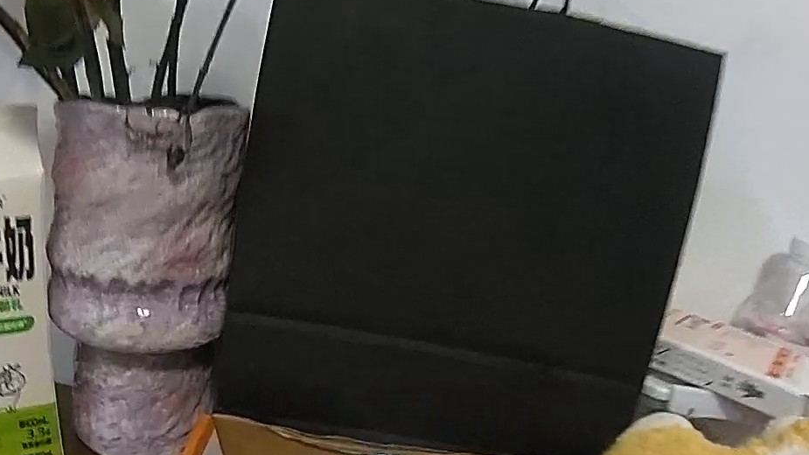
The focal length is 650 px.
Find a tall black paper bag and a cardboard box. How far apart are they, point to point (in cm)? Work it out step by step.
Tall black paper bag: at (469, 186), depth ~ 34.5 cm
Cardboard box: at (765, 376), depth ~ 35.0 cm
Difference across the image ~ 21.6 cm
Depth difference = 35.0 - 34.5 = 0.5 cm
Straight-line distance = sqrt(difference across the image**2 + depth difference**2) = sqrt(21.6**2 + 0.5**2) = 21.6 cm
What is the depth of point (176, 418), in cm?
41.7
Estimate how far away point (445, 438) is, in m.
0.390
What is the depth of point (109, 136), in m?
0.326
